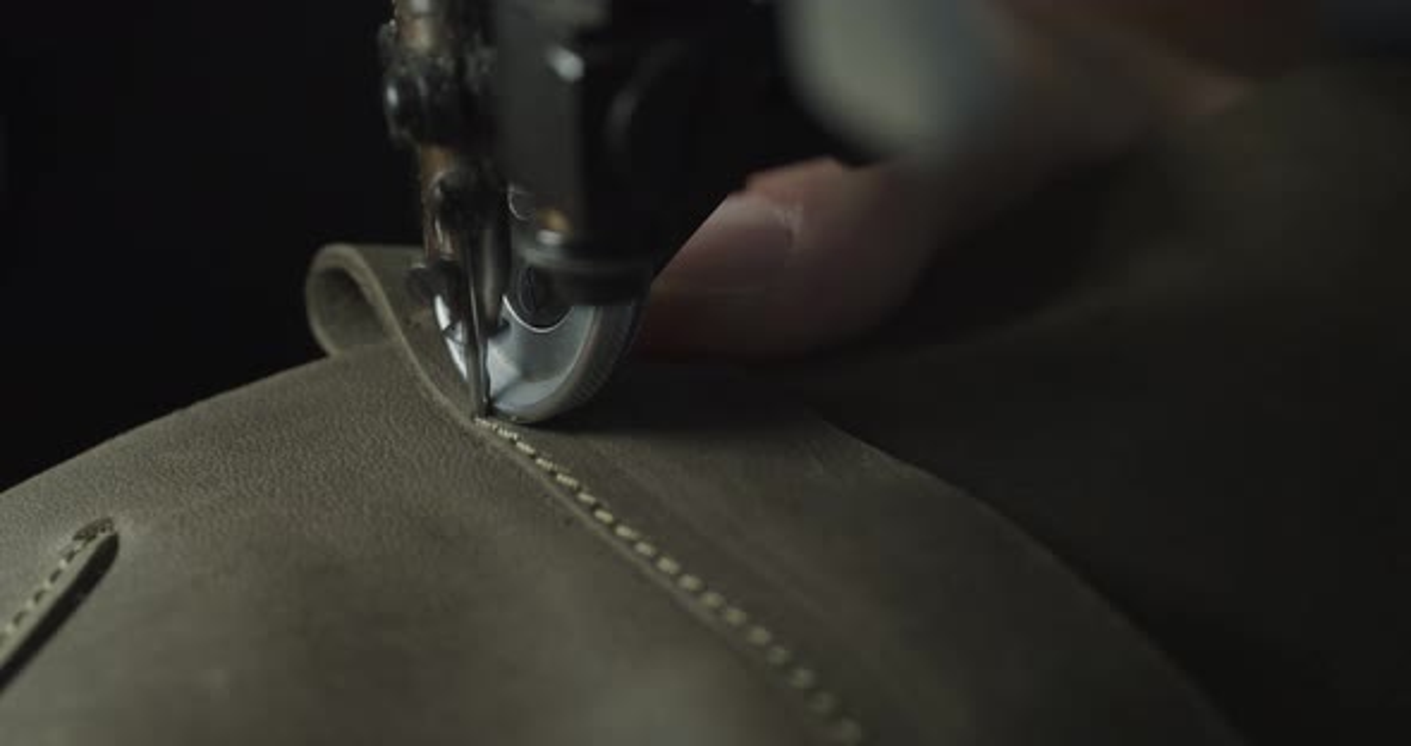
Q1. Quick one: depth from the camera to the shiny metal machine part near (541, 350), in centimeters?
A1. 29.1 centimeters

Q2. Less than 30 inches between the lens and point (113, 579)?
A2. yes

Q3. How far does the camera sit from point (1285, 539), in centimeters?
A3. 29.4 centimeters

